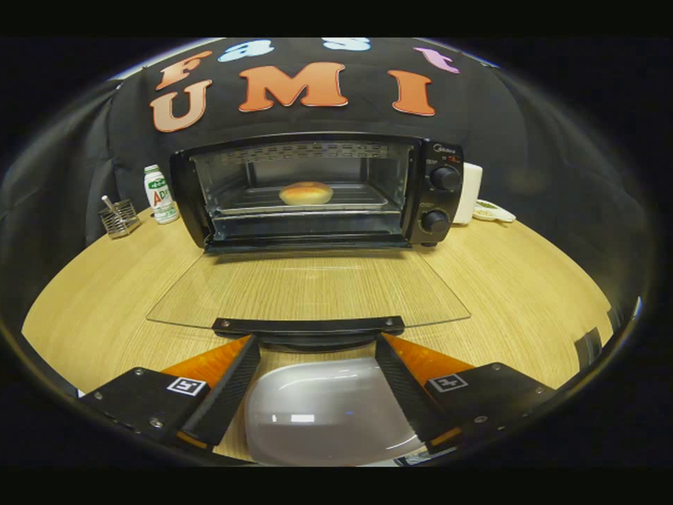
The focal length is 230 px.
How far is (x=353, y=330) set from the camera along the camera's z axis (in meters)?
0.162

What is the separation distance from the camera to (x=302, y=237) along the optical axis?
0.300 m

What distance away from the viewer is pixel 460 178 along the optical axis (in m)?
0.244

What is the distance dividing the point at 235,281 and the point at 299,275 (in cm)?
8.0

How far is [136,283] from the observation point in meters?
0.237

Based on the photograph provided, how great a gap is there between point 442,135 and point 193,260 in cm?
96.1

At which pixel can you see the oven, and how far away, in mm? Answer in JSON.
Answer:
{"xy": [439, 201], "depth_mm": 267}

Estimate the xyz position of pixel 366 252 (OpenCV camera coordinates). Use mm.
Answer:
(42, 0, 320)

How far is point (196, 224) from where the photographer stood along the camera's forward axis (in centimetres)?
27.2

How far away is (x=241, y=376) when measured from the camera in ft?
0.332

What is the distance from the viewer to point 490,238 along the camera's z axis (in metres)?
0.385

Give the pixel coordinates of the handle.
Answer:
(308,325)

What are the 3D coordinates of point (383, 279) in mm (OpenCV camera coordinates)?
(55, 36, 265)

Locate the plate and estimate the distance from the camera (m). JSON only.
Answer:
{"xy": [324, 414], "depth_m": 0.115}

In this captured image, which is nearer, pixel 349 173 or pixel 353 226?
pixel 353 226

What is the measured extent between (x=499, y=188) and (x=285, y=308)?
1118mm

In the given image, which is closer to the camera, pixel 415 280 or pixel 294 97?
pixel 415 280

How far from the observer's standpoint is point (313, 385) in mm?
137

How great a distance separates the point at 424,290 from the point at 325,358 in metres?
0.144

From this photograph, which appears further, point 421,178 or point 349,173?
point 349,173
